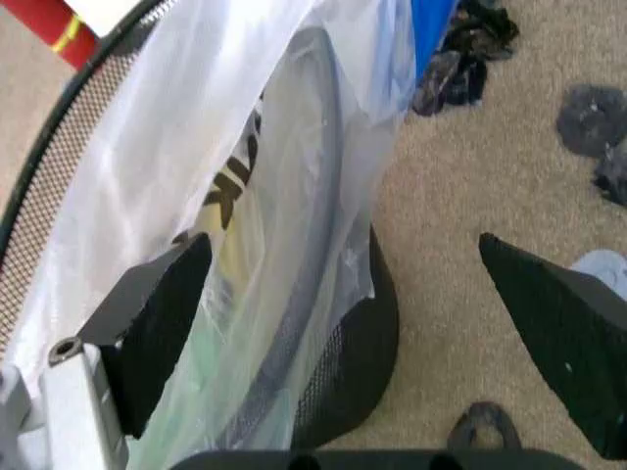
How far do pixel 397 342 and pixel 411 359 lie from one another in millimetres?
19

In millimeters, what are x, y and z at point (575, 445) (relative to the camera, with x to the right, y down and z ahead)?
(214, 127, 253)

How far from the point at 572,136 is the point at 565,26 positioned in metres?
0.105

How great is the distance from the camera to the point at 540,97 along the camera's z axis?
1.115 ft

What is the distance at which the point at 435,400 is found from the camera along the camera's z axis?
12.03 inches

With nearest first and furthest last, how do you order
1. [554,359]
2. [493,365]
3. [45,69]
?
[554,359] → [493,365] → [45,69]

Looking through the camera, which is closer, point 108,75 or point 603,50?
point 108,75

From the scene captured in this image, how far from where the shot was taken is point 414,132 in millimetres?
399

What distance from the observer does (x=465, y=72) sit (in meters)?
0.380

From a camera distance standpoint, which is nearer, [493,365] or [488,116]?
[493,365]

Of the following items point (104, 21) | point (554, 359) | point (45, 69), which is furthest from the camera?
point (45, 69)

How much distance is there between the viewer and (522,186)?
0.325 meters

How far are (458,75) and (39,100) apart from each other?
1.103 metres

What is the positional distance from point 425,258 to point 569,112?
0.183 m

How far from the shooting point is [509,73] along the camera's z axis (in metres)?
0.363

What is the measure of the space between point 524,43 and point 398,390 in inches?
12.91

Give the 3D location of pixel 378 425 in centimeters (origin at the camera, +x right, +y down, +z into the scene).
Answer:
(6.9, 14.5, 32.2)

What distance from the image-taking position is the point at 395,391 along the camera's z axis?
0.324 metres

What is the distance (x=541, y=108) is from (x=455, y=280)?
0.169 m

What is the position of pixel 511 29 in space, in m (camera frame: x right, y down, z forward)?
(0.235, -0.180, 0.367)

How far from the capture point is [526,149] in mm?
333

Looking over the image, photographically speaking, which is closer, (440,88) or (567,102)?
(567,102)

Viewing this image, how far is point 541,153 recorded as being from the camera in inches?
12.81
